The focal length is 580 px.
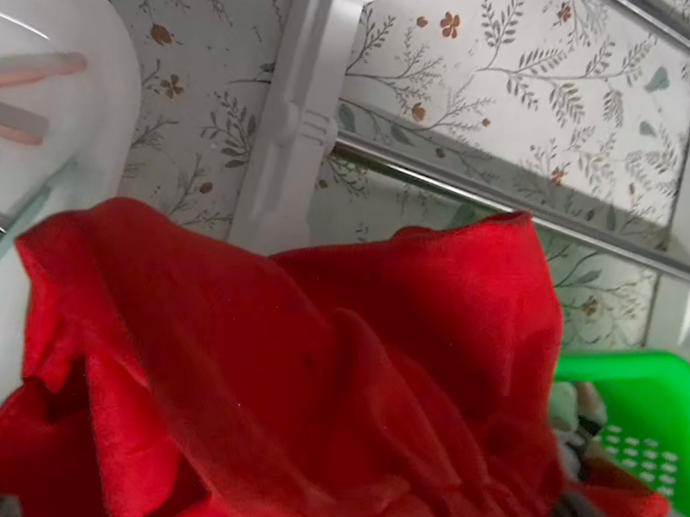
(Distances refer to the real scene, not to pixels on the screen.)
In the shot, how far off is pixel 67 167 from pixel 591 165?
1.245ft

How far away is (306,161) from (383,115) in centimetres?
9.1

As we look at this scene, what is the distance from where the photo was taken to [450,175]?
35.6cm

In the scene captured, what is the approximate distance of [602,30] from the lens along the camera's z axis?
17.92 inches

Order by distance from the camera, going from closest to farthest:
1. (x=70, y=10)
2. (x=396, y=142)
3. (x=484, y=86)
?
(x=70, y=10) < (x=396, y=142) < (x=484, y=86)

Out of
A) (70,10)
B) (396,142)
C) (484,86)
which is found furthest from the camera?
(484,86)

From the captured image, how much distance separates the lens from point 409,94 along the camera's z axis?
375 millimetres

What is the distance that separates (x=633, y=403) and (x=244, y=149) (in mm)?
306

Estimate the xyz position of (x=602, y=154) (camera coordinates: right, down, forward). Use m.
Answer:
(0.196, -0.079, 0.472)

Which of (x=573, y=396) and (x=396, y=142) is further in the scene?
(x=573, y=396)

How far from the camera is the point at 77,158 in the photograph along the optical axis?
27.3 cm

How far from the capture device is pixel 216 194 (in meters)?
0.32

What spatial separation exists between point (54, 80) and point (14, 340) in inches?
4.81

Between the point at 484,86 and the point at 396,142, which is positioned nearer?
the point at 396,142

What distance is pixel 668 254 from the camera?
20.50 inches

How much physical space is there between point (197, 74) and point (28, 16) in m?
0.09

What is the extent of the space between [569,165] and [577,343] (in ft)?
0.43

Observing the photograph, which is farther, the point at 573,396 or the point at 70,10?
the point at 573,396

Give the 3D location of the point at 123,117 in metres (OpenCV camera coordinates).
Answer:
(-0.094, -0.056, 0.232)

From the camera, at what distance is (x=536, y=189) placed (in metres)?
0.44

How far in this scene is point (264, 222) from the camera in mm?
296

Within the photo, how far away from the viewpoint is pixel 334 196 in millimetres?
358

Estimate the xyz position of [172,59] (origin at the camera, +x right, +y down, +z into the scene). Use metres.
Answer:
(-0.094, -0.101, 0.297)
